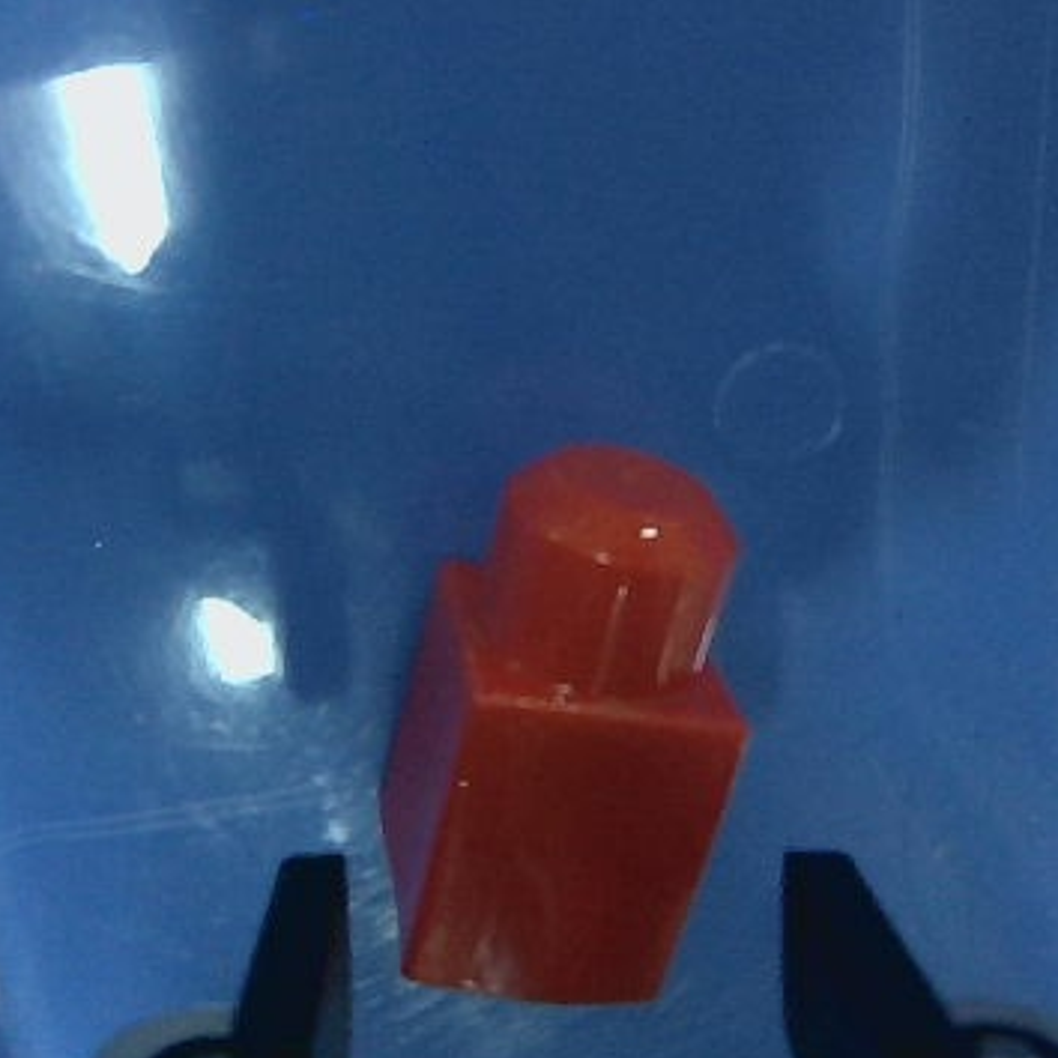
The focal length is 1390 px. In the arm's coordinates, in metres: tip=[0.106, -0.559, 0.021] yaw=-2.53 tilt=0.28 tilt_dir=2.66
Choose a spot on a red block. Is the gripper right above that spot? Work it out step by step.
Red block: at (572, 739)
Spot straight below the gripper: (563, 929)
Error right in the image ≈ 0.000 m
Error up in the image ≈ 0.029 m
Image right, in the arm's axes = (cos(yaw), sin(yaw)) = (cos(-2.53), sin(-2.53)) = (-0.819, -0.574)
Image up, in the arm's axes = (-sin(yaw), cos(yaw)) = (0.574, -0.819)
Move = error right × image right + error up × image up = 0.000 × (-0.819, -0.574) + 0.029 × (0.574, -0.819) = (0.017, -0.024) m
Target = tip + move = (0.106, -0.559) + (0.017, -0.024) = (0.123, -0.583) m
Distance to move = √(0.017² + (-0.024)²) = 0.029 m
Lined up (within 0.02 m)? 0.029 ≥ 0.02, so no
